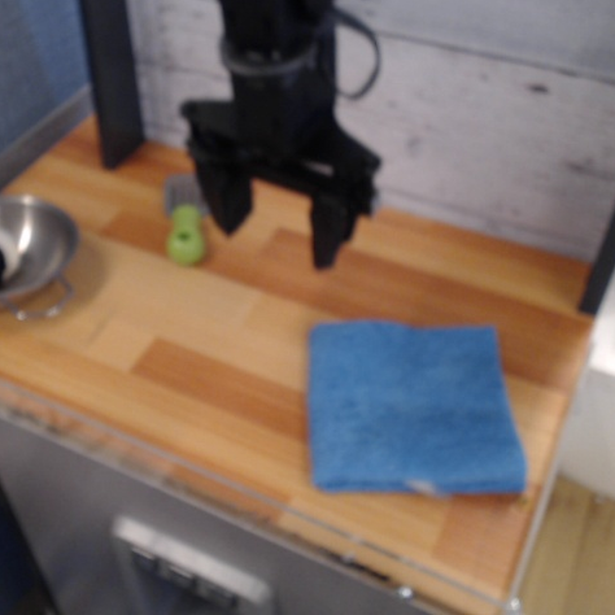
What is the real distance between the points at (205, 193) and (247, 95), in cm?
7.2
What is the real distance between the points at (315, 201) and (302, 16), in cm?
8.2
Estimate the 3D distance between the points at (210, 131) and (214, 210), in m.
0.04
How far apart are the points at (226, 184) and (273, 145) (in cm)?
4.9
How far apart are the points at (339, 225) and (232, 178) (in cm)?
7.0
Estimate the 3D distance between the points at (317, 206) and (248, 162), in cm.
4.3
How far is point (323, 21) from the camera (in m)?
0.31
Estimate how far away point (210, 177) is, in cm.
38.1
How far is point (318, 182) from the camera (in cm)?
35.9
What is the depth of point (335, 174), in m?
0.35
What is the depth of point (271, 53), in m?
0.31
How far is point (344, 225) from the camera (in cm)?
35.9
